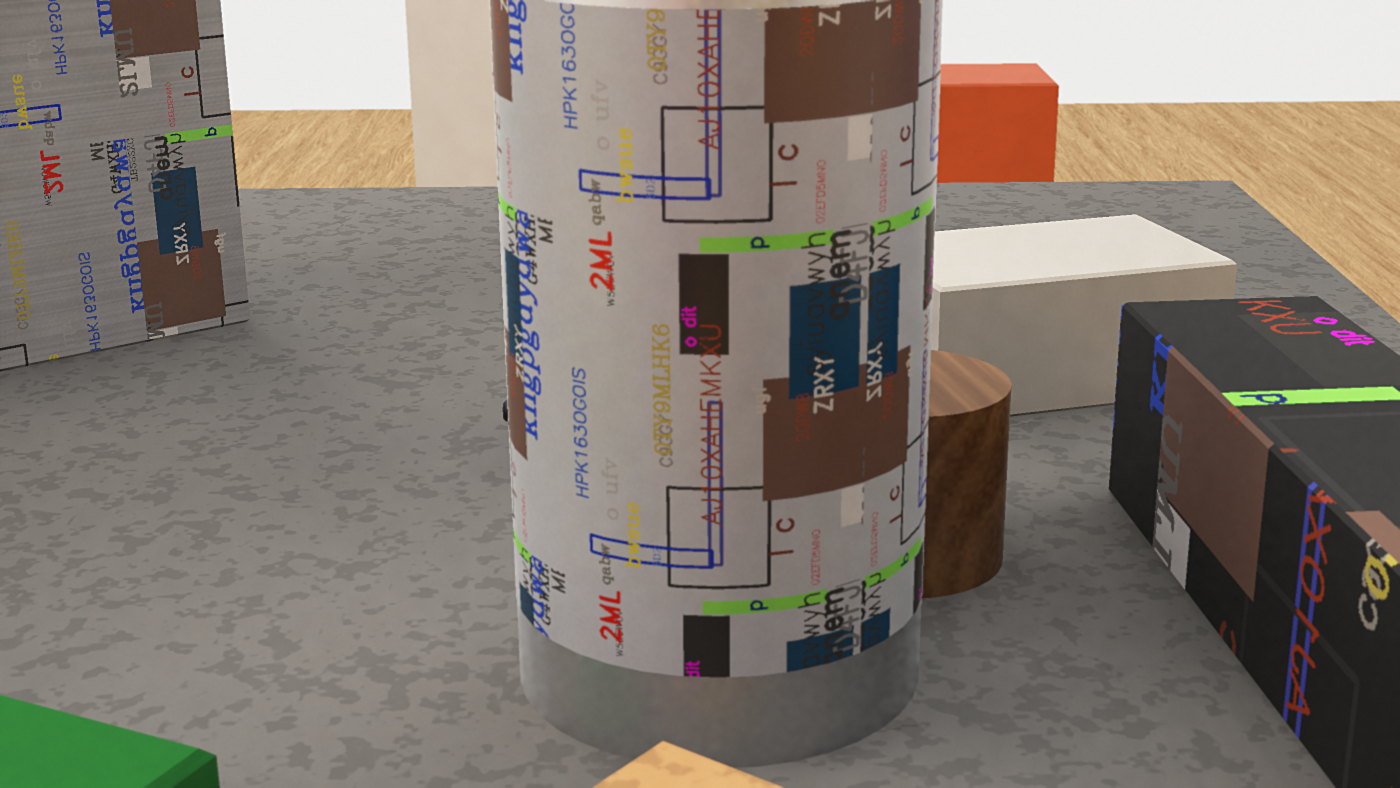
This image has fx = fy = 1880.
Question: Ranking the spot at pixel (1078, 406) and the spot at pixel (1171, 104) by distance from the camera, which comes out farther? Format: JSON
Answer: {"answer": "spot at pixel (1171, 104)"}

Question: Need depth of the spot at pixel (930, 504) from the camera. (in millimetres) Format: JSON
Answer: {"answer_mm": 322}

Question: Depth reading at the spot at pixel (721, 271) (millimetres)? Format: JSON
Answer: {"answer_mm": 250}

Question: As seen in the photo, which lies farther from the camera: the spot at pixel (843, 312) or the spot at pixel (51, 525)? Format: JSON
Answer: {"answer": "spot at pixel (51, 525)"}

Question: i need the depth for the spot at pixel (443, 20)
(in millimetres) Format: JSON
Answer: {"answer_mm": 3510}

